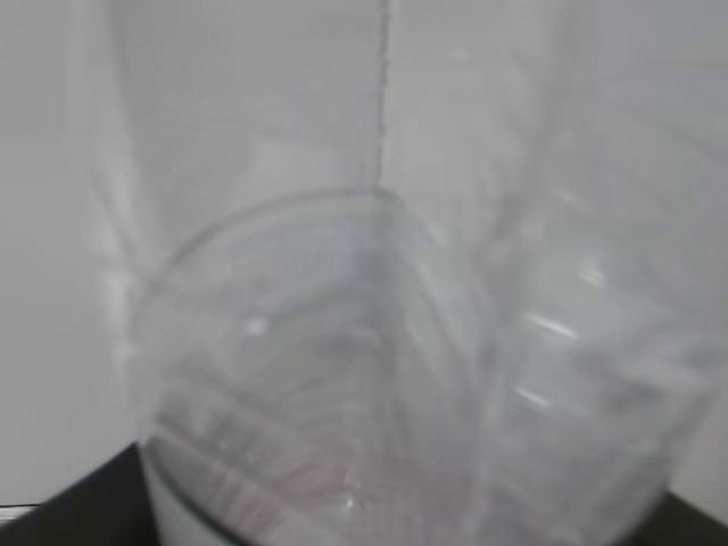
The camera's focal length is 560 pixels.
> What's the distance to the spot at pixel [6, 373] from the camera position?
The z-distance from the camera to the spot at pixel [6, 373] is 23.3 cm.
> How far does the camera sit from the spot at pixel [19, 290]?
The depth of the spot at pixel [19, 290] is 23.4 cm.
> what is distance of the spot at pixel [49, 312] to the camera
From where the picture was taken, the spot at pixel [49, 312] is about 23.7 cm away.
